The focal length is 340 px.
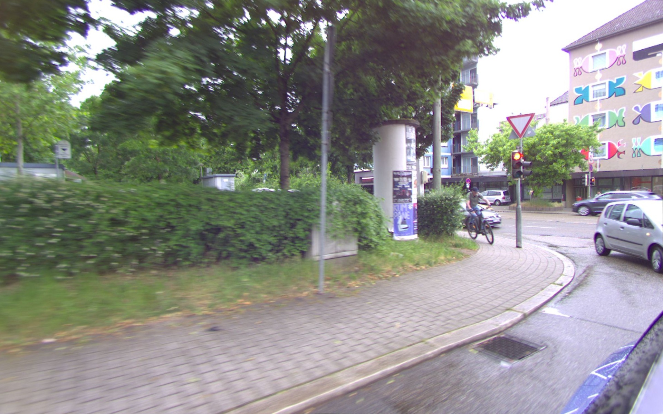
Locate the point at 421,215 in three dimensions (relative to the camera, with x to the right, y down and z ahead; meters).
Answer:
(3.08, 0.40, 11.15)

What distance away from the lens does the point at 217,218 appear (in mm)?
5679

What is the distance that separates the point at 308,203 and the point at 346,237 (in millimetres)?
1097

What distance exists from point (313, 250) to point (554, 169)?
101 ft

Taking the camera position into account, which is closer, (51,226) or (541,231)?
(51,226)

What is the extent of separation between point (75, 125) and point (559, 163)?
32.2 m

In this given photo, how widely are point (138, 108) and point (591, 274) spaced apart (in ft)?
31.0

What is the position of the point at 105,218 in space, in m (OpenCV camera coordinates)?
(-3.14, 0.21, 4.85)

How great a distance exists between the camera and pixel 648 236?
7912mm

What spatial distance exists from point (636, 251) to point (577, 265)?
5.34ft

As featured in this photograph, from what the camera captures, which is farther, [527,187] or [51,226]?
[527,187]

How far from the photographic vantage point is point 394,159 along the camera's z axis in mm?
9136

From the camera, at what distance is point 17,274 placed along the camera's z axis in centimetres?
448

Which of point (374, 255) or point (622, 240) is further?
point (622, 240)

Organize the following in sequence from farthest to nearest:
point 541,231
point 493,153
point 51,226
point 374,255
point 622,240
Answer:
point 493,153
point 541,231
point 622,240
point 374,255
point 51,226

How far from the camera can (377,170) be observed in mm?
9493

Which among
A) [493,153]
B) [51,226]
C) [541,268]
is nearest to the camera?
[51,226]

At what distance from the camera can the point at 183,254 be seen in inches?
220

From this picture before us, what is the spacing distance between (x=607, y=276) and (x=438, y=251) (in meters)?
3.37

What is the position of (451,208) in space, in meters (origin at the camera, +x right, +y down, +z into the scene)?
(3.80, 0.16, 10.51)

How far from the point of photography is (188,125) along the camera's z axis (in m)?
8.75

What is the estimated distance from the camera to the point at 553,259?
8.68 m

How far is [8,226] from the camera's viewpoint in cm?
432
